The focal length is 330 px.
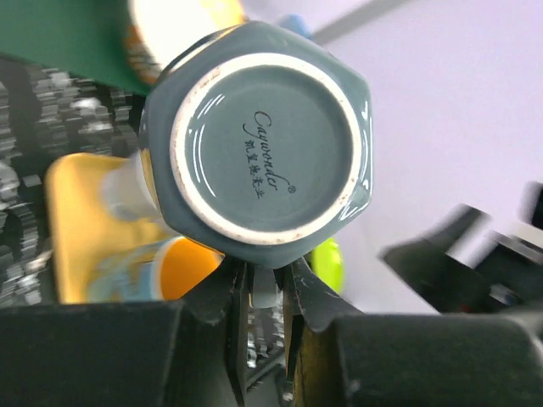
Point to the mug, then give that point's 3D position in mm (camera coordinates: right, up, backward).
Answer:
(267, 144), at (-1, 15, -80)

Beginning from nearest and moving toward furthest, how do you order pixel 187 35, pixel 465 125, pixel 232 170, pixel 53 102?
1. pixel 232 170
2. pixel 53 102
3. pixel 187 35
4. pixel 465 125

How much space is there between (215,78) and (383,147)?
0.813m

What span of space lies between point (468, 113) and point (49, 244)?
808 millimetres

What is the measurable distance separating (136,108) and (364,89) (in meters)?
0.418

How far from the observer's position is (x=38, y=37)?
0.348 metres

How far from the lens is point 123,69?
1.406ft

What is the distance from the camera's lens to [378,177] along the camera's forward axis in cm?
83.4

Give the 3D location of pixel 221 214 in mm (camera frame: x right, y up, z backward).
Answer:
(-13, -2, -80)

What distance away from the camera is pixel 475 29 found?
719 mm

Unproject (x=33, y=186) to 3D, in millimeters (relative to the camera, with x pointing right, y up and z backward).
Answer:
(-229, 19, -313)

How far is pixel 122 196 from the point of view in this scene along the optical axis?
35.4 centimetres

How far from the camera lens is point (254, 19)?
0.790 meters

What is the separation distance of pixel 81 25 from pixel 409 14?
72.7cm

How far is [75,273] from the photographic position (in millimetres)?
325

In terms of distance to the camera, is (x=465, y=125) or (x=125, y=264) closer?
(x=125, y=264)

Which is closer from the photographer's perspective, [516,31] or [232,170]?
[232,170]

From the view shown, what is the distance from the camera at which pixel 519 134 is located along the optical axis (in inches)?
26.83
